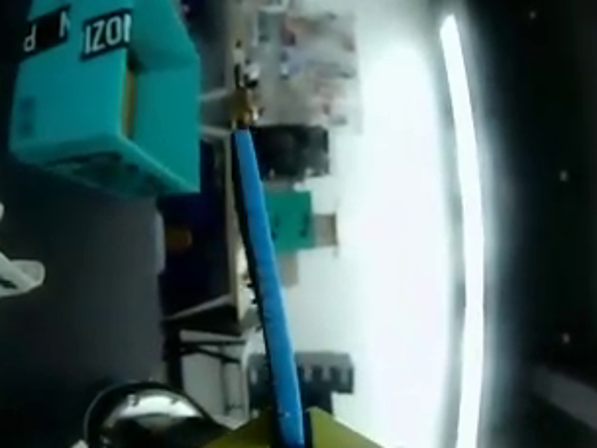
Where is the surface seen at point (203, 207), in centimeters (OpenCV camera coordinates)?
(-64.6, -11.7, 277.1)

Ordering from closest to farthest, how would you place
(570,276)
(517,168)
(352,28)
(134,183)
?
(134,183)
(570,276)
(517,168)
(352,28)

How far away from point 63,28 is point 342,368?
265.4 cm

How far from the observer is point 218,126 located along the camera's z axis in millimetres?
2876

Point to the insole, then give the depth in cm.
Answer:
(260,264), 11.6 cm

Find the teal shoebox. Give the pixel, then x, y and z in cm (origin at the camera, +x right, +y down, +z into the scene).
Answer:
[101, 67], at (-21.6, -17.6, 39.8)

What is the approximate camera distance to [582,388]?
2.12 m

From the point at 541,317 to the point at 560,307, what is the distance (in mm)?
194

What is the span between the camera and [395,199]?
128.73 inches

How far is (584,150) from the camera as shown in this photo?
2527mm

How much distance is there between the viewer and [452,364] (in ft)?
10.43

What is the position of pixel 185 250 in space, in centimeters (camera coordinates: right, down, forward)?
(-76.2, 17.4, 272.7)

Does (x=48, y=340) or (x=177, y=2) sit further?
(x=177, y=2)

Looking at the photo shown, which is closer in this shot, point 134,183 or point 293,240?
point 134,183

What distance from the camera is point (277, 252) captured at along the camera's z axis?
2.92 meters

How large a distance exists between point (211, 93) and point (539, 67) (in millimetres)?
2740

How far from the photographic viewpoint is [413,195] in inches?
129.77

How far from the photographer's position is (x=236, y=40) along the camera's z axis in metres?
2.84

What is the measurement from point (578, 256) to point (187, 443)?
3.29 metres
